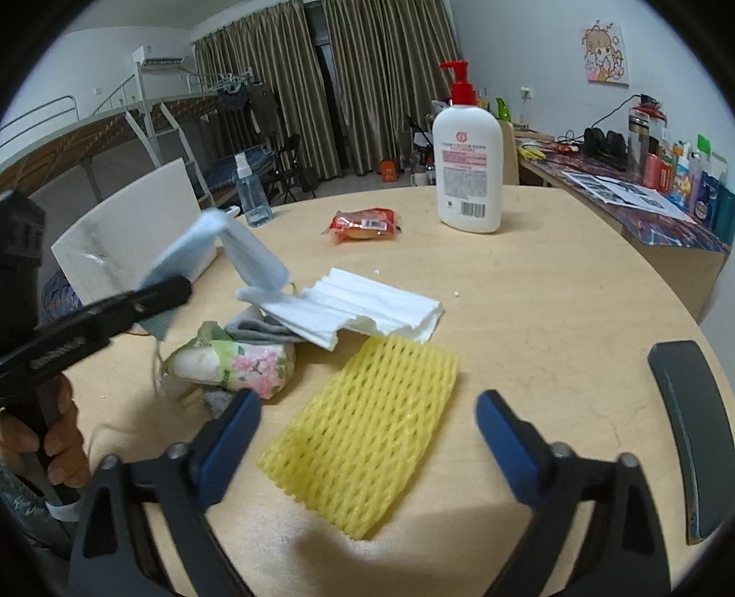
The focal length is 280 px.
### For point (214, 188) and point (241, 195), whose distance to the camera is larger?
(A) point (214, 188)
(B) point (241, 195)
A

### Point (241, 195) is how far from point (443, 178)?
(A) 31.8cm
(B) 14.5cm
A

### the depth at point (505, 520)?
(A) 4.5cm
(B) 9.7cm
B

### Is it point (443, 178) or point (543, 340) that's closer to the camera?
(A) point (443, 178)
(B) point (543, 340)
B

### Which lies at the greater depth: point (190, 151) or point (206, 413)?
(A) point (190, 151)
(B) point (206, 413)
A

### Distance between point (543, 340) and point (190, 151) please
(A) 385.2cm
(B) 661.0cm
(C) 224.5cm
C

